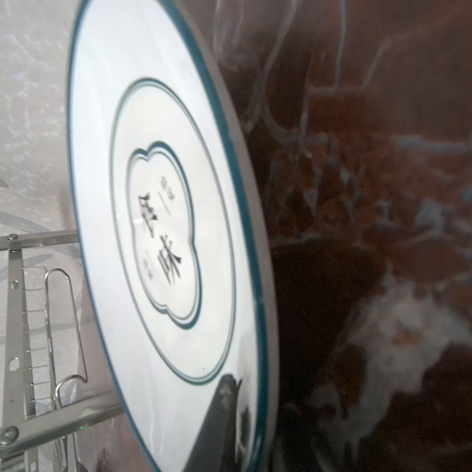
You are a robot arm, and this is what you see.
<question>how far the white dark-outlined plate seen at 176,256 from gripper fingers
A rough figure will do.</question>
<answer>6 centimeters</answer>
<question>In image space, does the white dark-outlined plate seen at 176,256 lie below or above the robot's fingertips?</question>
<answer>above</answer>
